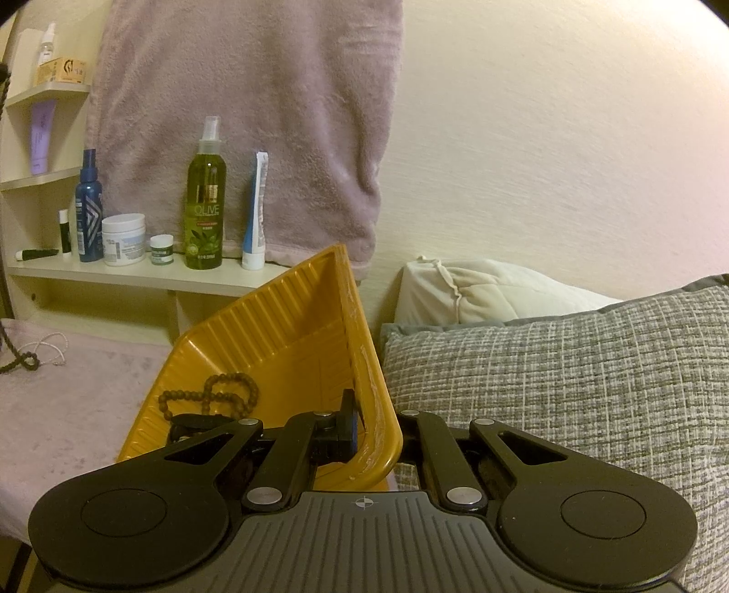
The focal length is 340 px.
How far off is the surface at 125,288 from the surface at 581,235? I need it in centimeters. 71.2 centimeters
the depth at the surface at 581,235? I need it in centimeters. 46.3 centimeters
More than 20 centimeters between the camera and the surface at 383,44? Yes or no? yes
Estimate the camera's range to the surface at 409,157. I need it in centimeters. 40.2 centimeters
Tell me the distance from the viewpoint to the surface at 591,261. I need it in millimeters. 485 millimeters
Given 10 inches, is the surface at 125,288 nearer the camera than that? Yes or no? no
